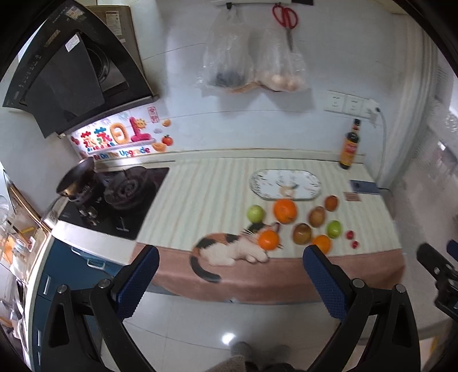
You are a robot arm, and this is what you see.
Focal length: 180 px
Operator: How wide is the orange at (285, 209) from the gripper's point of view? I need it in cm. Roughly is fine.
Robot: 8 cm.
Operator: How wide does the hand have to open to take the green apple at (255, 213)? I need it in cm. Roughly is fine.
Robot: 5 cm.
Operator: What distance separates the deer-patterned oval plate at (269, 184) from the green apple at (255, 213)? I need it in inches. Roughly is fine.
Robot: 7 in.
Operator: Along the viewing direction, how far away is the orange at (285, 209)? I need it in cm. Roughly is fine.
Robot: 51 cm.
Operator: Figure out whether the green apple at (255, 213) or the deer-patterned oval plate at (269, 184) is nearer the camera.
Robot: The green apple.
